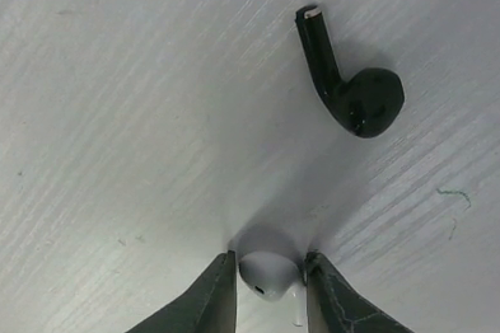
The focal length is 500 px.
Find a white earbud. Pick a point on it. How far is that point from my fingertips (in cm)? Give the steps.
Where the fingertips would meet: at (271, 262), depth: about 14.9 cm
White earbud: at (270, 273), depth: about 14.5 cm
Ahead = object depth - fingertip depth = 14.5 - 14.9 = -0.4 cm
Right of the fingertips: about 0.0 cm
Down from the fingertips: about 0.3 cm
Distance = sqrt(ahead^2 + right^2 + down^2) = sqrt((-0.4)^2 + 0.0^2 + 0.3^2) = 0.5 cm
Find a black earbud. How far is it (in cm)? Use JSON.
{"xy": [367, 102], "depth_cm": 11.1}
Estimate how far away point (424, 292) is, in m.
0.15
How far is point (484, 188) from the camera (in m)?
0.13
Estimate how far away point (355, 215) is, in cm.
14.0
